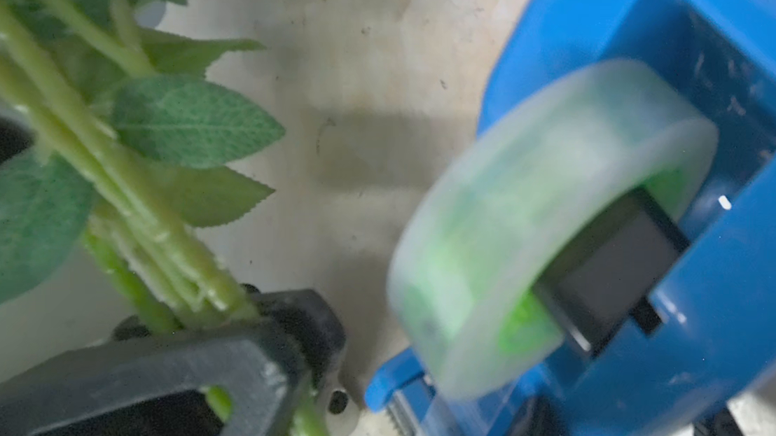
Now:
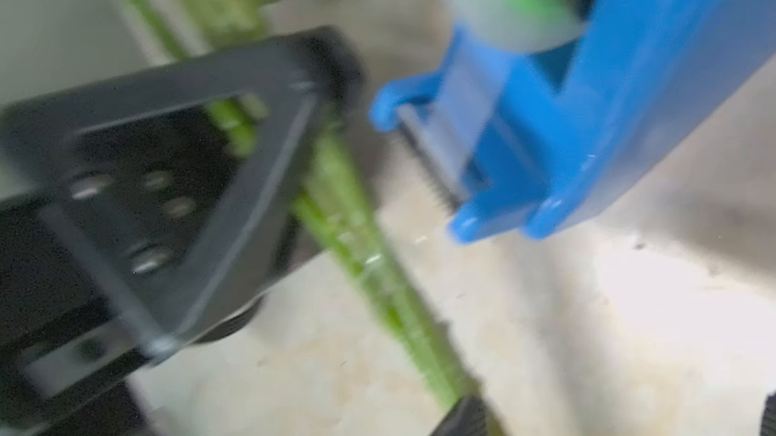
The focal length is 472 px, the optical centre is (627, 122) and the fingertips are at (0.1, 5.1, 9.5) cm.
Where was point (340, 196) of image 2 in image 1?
out of view
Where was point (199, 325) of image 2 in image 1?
out of view
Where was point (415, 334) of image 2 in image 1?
out of view
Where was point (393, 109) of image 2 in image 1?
[388, 396]
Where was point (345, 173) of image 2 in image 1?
out of view
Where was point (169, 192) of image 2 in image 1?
out of view
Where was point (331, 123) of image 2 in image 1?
[309, 393]
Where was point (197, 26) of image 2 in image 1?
[172, 298]
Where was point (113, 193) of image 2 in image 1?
out of view
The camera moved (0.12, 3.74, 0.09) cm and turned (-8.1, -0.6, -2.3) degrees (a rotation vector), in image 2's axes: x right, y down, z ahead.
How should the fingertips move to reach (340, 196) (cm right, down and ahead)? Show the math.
In image 1: out of view, so can't triangulate
Depth ≈ 11.6 cm
Right of the camera = (x − centre x) × depth ÷ focal length = (340 − 627) × 11.6 ÷ 472 = -7.1 cm
Down from the camera = (y − centre y) × depth ÷ focal length = (196 − 122) × 11.6 ÷ 472 = 1.8 cm
From the fingertips = (right, down, depth) − fingertips = (-7.1, 1.8, 11.6) − (0.1, 5.1, 9.5) = (-7.2, -3.3, 2.1) cm
Would closing now pinch that exact spot? no
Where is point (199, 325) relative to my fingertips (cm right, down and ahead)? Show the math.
In image 1: out of view, so can't triangulate
Depth ≈ 11.6 cm
Right of the camera ≈ -10.6 cm
Down from the camera ≈ 4.7 cm
From the fingertips = (right, down, depth) − fingertips = (-10.6, 4.7, 11.6) − (0.1, 5.1, 9.5) = (-10.7, -0.4, 2.1) cm
Would closing now pinch that exact spot? no
